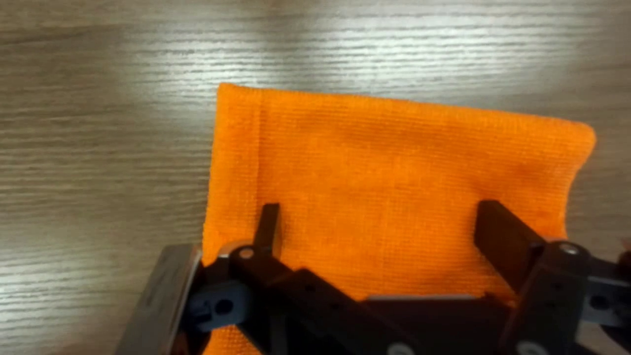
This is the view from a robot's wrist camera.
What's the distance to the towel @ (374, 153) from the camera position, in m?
0.164 m
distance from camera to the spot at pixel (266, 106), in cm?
15.9 cm
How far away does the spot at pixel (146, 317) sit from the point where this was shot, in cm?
8.7 cm
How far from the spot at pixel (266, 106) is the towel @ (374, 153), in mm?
53 mm
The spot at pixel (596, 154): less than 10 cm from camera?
No
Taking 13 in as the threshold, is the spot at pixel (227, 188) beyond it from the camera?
No
